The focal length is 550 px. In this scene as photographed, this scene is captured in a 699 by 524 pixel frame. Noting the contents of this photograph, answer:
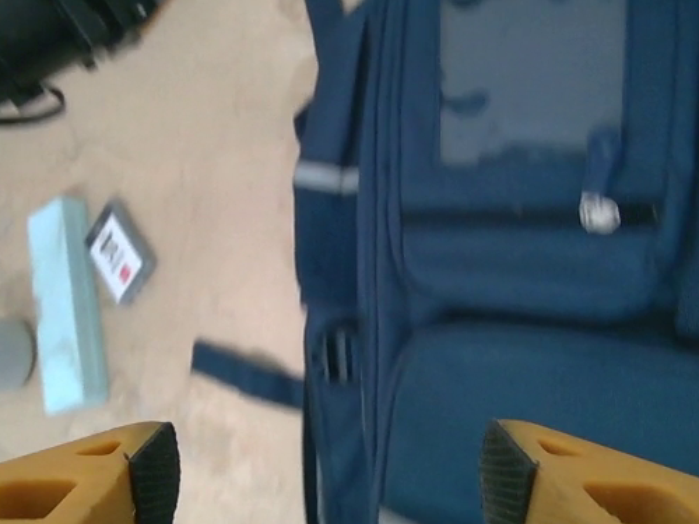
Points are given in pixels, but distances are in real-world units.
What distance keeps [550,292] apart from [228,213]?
0.842 feet

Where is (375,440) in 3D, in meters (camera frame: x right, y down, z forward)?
(0.013, 0.089, 0.277)

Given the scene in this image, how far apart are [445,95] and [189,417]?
1.017 feet

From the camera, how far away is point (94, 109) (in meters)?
0.525

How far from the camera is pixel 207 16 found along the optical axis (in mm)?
445

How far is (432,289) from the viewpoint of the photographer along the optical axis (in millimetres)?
262

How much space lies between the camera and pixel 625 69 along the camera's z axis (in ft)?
0.739

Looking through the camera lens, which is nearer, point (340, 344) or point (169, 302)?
point (340, 344)

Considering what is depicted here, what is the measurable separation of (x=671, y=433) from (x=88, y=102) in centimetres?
54.4

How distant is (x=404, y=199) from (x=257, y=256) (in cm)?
16.2

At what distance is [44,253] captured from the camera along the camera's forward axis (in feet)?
1.674

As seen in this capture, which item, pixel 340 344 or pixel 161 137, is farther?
pixel 161 137

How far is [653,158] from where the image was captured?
21.8 cm

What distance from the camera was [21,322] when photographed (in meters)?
0.559

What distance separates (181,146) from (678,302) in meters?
0.375

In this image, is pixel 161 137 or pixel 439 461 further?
pixel 161 137

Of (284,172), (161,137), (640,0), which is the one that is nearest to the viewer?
(640,0)

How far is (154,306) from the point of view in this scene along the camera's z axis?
17.99 inches

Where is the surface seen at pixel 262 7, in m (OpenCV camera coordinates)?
(-0.067, -0.195, 0.414)

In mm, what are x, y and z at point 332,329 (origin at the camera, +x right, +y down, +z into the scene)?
(-10, 36, 297)

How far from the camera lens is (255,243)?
15.83 inches

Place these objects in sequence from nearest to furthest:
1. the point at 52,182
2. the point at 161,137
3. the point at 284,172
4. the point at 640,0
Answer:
the point at 640,0, the point at 284,172, the point at 161,137, the point at 52,182

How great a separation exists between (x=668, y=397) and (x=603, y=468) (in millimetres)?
158
